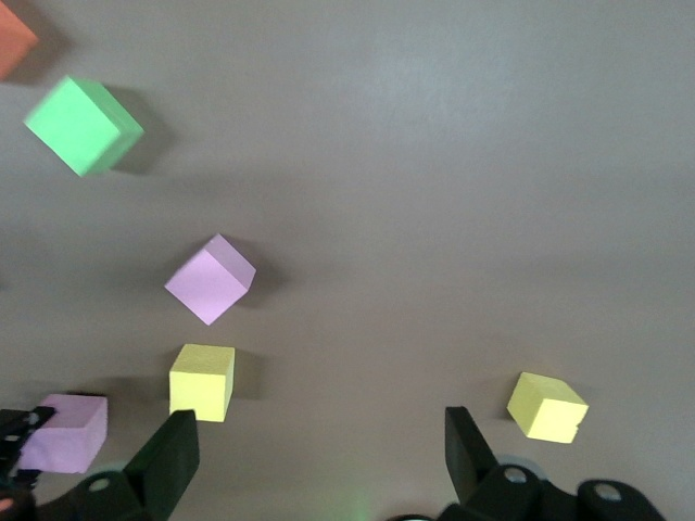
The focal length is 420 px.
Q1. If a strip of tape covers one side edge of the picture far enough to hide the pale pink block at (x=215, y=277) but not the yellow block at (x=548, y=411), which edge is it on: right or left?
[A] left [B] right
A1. [A] left

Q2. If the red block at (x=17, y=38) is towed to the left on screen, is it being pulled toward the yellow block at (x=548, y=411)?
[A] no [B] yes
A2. [A] no

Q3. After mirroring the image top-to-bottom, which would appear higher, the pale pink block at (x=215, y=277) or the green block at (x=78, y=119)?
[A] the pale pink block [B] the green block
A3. [A] the pale pink block

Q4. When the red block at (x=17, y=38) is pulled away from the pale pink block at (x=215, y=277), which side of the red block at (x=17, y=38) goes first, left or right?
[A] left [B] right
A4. [A] left

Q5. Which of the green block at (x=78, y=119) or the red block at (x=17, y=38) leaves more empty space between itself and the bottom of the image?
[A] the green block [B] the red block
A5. [B] the red block

